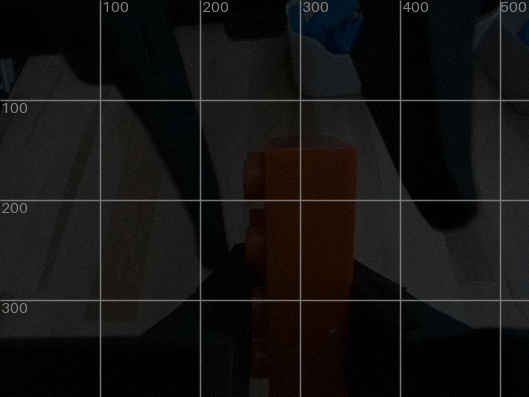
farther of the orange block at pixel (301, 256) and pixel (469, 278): pixel (469, 278)
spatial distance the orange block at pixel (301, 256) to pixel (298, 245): 3 mm
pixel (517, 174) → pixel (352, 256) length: 333 mm
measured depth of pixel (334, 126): 383 mm
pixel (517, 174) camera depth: 333 mm
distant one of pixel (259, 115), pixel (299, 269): pixel (259, 115)
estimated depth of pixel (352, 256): 80 mm
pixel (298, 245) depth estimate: 79 mm
